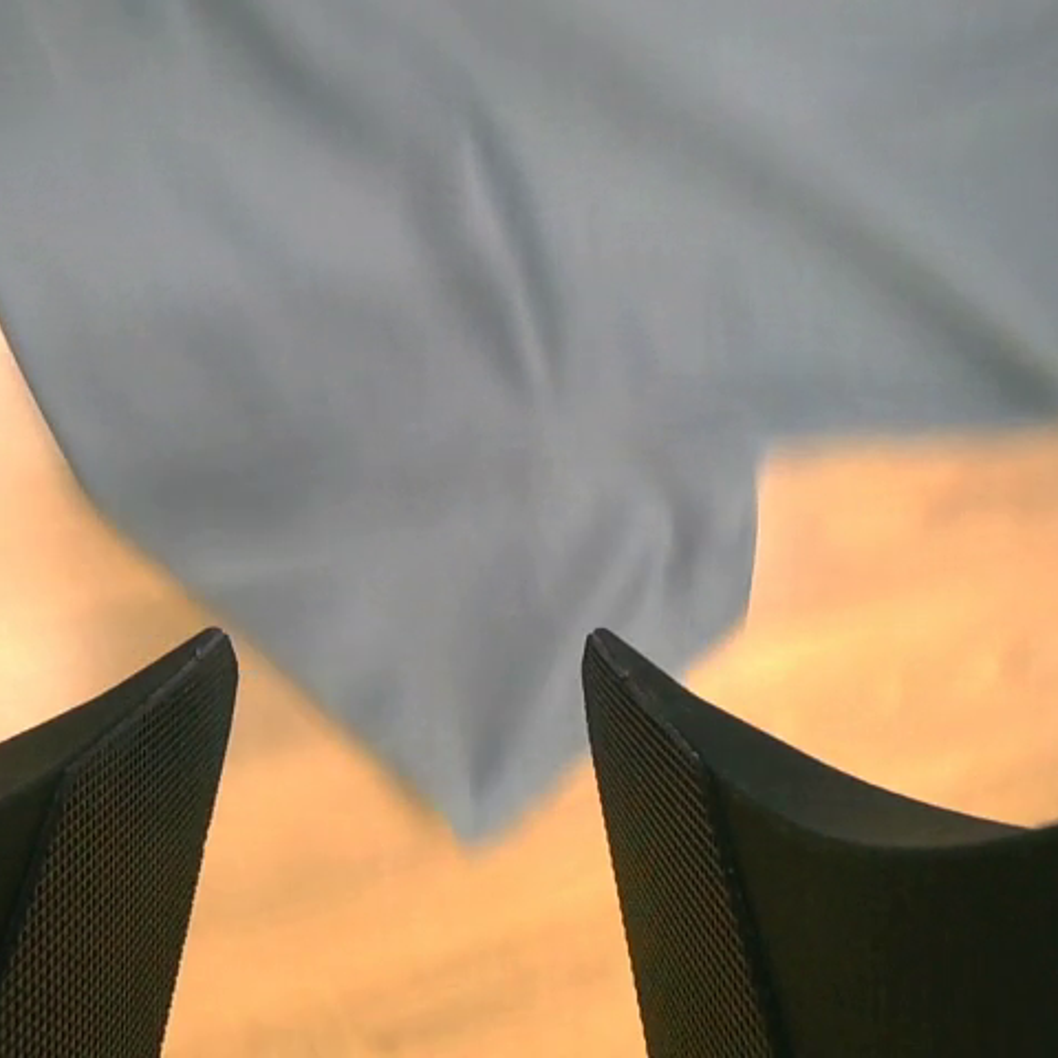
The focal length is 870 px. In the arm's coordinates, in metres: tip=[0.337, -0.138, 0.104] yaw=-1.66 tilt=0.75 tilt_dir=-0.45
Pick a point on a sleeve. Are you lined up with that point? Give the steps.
Sleeve: pixel (457, 640)
Spot straight below the gripper: (313, 552)
Gap right in the image ≈ 0.041 m
Gap up in the image ≈ -0.028 m
Image right, in the arm's axes = (cos(yaw), sin(yaw)) = (cos(-1.66), sin(-1.66)) = (-0.089, -0.996)
Image up, in the arm's axes = (-sin(yaw), cos(yaw)) = (0.996, -0.089)
Move = gap right · image right + gap up · image up = 0.041 · (-0.089, -0.996) + (-0.028) · (0.996, -0.089) = (-0.032, -0.038) m
Target = tip + move = (0.337, -0.138) + (-0.032, -0.038) = (0.305, -0.176) m
Length of the move = √((-0.032)² + (-0.038)²) = 0.050 m
Lined up (within 0.02 m)? 0.050 ≥ 0.02, so no
